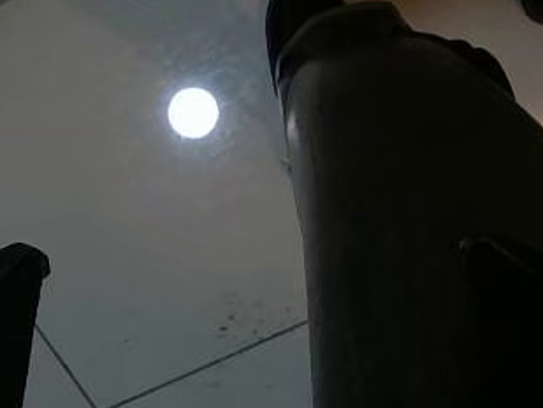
[INFO] the point at (x=30, y=139) range from camera: 593 mm
[INFO] farthest of the point at (x=229, y=357) and the point at (x=238, y=27): The point at (x=229, y=357)
[INFO] distance between the point at (x=238, y=27) and the point at (x=229, y=357): 309 mm
[INFO] true distance the point at (x=85, y=39) to the point at (x=157, y=275): 219 mm
